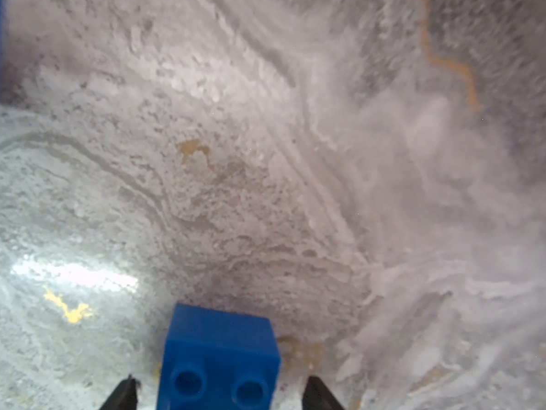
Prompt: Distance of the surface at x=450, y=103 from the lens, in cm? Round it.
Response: about 10 centimeters

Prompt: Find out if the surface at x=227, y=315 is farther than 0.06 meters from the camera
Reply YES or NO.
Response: YES

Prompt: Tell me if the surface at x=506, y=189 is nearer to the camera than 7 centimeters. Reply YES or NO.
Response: NO

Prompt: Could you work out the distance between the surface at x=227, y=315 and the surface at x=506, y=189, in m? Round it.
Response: about 0.09 meters

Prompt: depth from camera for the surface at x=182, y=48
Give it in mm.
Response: about 81 millimeters

